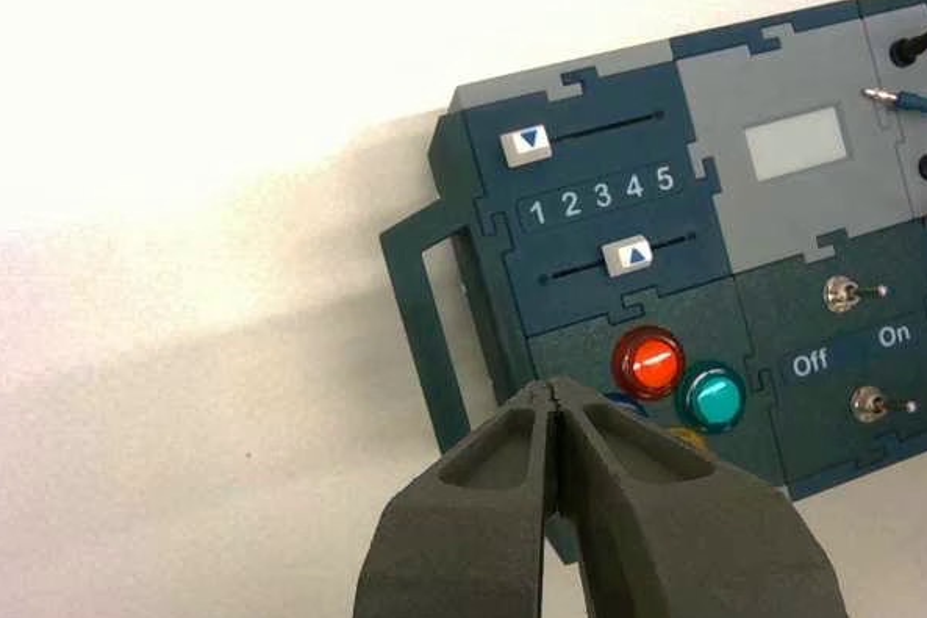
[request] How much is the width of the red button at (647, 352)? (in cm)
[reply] 3.0 centimetres
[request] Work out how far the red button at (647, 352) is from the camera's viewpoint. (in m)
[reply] 0.291 metres
